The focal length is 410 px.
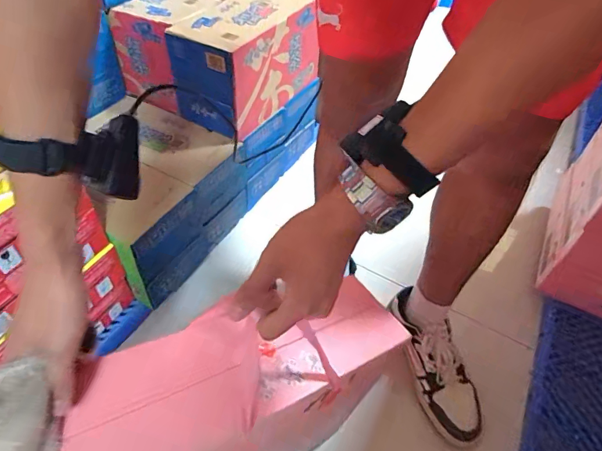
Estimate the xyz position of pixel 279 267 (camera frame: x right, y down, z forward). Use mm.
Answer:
(-20, 34, 348)

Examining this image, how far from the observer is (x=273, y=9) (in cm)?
88.6

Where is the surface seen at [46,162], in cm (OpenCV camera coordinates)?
(-18.9, -4.7, 28.5)

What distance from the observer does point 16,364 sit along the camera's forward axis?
1.008 ft

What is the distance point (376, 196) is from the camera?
31.8cm

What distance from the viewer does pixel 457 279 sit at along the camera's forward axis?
741mm

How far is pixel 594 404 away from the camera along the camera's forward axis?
810mm

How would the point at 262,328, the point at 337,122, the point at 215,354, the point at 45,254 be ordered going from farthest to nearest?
the point at 337,122, the point at 215,354, the point at 262,328, the point at 45,254

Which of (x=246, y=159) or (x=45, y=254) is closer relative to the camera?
(x=45, y=254)

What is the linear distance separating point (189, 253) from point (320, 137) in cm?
39.5

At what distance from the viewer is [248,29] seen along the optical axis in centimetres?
80.8

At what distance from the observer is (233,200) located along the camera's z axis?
970mm

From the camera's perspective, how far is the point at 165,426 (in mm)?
406

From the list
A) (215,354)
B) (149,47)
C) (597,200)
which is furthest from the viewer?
(149,47)

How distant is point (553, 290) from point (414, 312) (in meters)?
0.365

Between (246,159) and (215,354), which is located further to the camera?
(246,159)

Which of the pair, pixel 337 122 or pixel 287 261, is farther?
pixel 337 122

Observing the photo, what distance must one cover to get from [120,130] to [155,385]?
256 mm

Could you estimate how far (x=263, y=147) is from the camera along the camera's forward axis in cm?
98.9

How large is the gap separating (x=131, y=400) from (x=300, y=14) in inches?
32.27

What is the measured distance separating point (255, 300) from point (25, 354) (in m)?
0.184

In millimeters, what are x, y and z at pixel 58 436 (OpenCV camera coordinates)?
(-204, 175, 340)

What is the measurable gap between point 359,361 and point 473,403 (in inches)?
13.49
